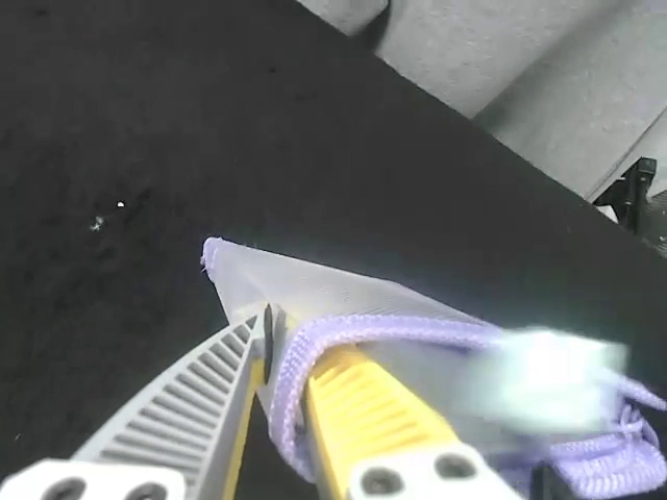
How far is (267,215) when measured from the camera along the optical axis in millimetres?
316

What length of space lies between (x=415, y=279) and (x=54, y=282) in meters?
0.22

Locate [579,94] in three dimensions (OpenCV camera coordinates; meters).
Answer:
(0.261, -0.151, 0.480)

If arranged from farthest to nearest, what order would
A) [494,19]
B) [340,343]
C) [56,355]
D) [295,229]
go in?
[494,19]
[295,229]
[56,355]
[340,343]

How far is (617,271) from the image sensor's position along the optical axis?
15.38 inches

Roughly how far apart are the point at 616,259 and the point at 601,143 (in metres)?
0.19

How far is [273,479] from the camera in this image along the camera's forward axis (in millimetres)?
256

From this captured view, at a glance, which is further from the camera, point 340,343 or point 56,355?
point 56,355

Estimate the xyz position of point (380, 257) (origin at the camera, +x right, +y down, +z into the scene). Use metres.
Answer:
(0.041, 0.010, 0.330)

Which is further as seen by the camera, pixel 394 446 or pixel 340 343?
pixel 340 343

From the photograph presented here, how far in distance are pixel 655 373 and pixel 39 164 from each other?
1.492 ft

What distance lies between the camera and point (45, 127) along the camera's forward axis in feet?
0.97

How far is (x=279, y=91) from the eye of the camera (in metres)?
0.36

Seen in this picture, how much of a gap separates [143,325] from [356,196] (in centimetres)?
16.8

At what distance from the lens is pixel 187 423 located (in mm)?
89

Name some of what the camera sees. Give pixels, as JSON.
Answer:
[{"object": "pouch", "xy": [314, 286]}]

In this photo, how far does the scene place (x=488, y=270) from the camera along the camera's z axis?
1.159ft

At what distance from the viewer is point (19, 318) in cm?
25.0
